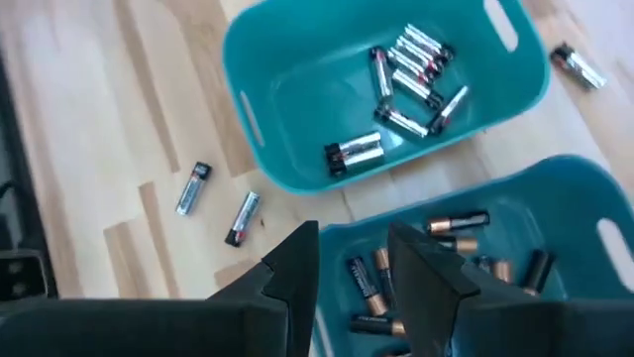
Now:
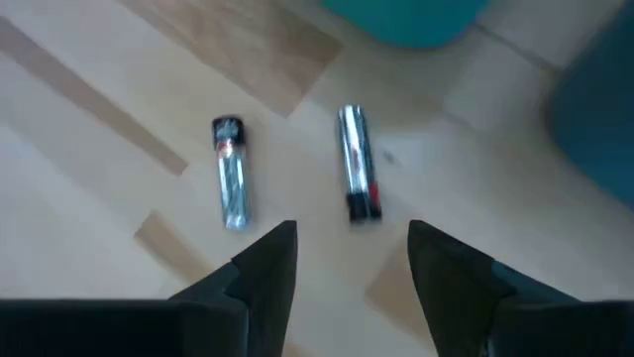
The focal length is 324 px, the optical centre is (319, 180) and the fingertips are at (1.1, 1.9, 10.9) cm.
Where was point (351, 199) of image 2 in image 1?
[230, 232]
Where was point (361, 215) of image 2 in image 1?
[230, 241]
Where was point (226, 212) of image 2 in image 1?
[179, 204]
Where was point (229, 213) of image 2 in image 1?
[179, 206]
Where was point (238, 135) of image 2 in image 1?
[204, 174]
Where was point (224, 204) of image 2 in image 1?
[180, 200]
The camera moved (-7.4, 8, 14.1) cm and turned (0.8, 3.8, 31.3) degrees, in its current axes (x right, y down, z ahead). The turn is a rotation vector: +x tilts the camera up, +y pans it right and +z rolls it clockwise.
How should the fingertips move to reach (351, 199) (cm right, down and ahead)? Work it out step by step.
In image 1: (230, 232)
Lens distortion: small
Without the rotation = (230, 232) rotated by (-0.8, -3.8, -31.3) degrees = (250, 283)
Disparity in x = 250 − 351 = -101 px
Pixels from centre = 250 − 319 = -69 px
Depth = (focal length × move right − pixels from centre × move ahead) ÷ disparity = (324 × (-7.4) − (-69) × 14.1) ÷ (-101) = (-2397.6 − (-972.9)) ÷ (-101) = -1424.7 ÷ (-101) = 14.1 cm
Right of the camera = (x − centre x) × depth ÷ focal length = (351 − 319) × 14.1 ÷ 324 = 1.4 cm
Down from the camera = (y − centre y) × depth ÷ focal length = (199 − 180) × 14.1 ÷ 324 = 0.8 cm
From the fingertips = (right, down, depth) − fingertips = (1.4, 0.8, 14.1) − (1.1, 1.9, 10.9) = (0.3, -1.1, 3.2) cm
Between the fingers? no
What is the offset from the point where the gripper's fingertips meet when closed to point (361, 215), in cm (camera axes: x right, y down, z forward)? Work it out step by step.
In image 1: (230, 241)
Lens distortion: small
Without the rotation = (230, 241) rotated by (-0.8, -3.8, -31.3) degrees = (254, 290)
Disparity in x = 254 − 361 = -107 px
Pixels from centre = 254 − 319 = -65 px
Depth = (focal length × move right − pixels from centre × move ahead) ÷ disparity = (324 × (-7.4) − (-65) × 14.1) ÷ (-107) = (-2397.6 − (-916.5)) ÷ (-107) = -1481.1 ÷ (-107) = 13.8 cm
Right of the camera = (x − centre x) × depth ÷ focal length = (361 − 319) × 13.8 ÷ 324 = 1.8 cm
Down from the camera = (y − centre y) × depth ÷ focal length = (215 − 180) × 13.8 ÷ 324 = 1.5 cm
From the fingertips = (right, down, depth) − fingertips = (1.8, 1.5, 13.8) − (1.1, 1.9, 10.9) = (0.7, -0.4, 2.9) cm
Between the fingers? no
